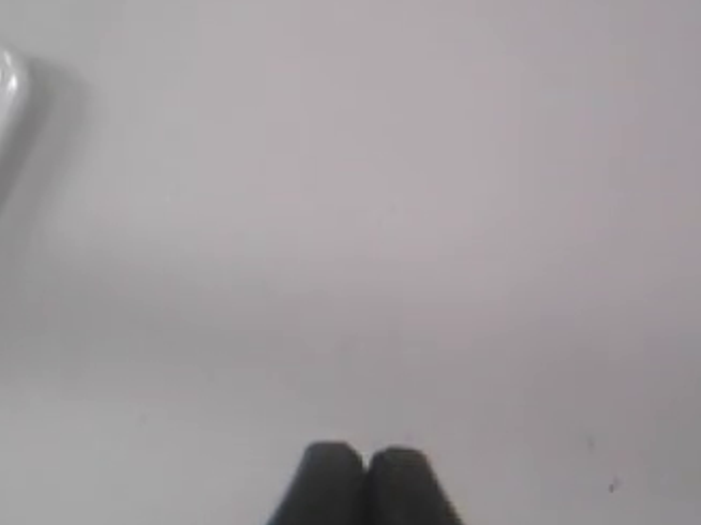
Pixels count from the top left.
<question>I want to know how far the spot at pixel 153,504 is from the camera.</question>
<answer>15.2 inches.</answer>
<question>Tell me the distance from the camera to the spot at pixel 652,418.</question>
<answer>17.0 inches.</answer>
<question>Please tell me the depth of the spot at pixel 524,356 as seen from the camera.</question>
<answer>17.4 inches.</answer>
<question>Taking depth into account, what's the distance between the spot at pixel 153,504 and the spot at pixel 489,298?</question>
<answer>6.5 inches.</answer>
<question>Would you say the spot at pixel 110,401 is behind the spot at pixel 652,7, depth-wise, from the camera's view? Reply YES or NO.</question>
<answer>NO.</answer>
